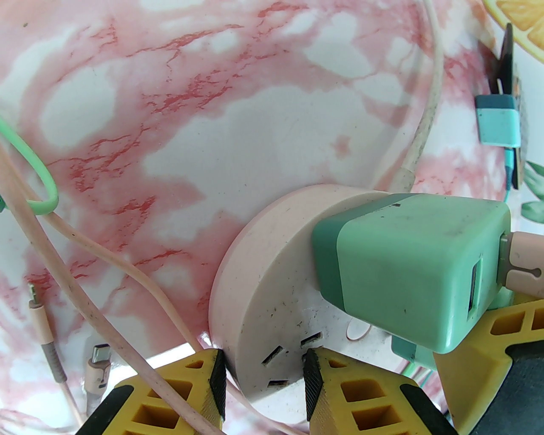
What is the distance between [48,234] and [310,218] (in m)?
0.08

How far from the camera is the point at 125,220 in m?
0.08

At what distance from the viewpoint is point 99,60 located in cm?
7.1

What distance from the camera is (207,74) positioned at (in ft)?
0.29

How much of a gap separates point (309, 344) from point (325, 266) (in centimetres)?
3.0

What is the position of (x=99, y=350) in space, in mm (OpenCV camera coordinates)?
(-58, 47, 80)

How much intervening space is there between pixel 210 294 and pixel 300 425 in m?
0.11

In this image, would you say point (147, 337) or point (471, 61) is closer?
point (147, 337)

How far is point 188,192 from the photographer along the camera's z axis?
0.303 feet

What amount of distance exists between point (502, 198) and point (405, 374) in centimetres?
22.4

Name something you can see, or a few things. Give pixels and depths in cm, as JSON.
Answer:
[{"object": "round pink socket", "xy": [264, 272], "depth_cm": 7.7}]

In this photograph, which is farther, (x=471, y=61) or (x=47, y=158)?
(x=471, y=61)

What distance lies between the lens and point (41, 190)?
70 millimetres

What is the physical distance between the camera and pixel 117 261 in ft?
0.28

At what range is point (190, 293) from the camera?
0.10 m

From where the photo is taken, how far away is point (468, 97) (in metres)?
0.17

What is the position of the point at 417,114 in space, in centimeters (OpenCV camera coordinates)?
(8.8, -6.0, 13.9)
